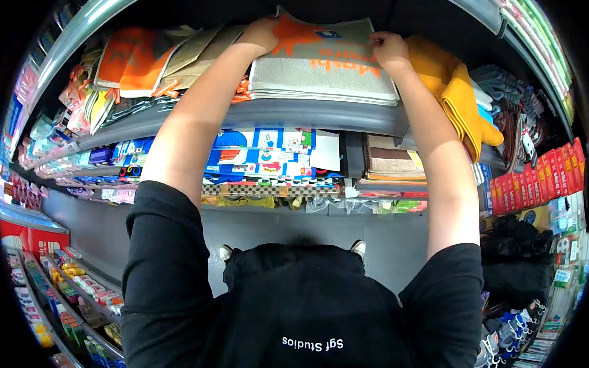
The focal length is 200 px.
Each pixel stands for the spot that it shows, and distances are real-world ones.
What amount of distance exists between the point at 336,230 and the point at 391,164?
800 millimetres

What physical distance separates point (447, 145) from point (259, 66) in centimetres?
32.1

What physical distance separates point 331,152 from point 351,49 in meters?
0.28

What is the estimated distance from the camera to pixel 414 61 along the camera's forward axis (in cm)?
31.3

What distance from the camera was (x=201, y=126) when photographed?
19.9 centimetres

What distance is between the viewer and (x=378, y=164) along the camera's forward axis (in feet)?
1.89

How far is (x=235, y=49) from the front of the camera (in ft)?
0.74

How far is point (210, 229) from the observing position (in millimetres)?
1259

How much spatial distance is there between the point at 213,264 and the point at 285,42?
56.34 inches

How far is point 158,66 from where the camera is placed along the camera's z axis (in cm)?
26.9

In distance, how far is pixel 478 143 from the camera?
0.872 feet

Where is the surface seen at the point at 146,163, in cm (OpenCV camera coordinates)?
(-16.3, -2.4, 17.2)

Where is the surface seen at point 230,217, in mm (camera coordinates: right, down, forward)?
(-432, 224, 1272)

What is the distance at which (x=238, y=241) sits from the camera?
1340 millimetres

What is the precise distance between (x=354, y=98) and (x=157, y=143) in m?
0.29

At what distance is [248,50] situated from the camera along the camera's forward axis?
23.8cm

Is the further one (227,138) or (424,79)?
(227,138)

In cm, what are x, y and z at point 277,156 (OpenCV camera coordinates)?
(-4.5, -7.3, 52.5)

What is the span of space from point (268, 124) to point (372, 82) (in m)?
0.24

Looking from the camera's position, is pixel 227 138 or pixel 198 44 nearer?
pixel 198 44
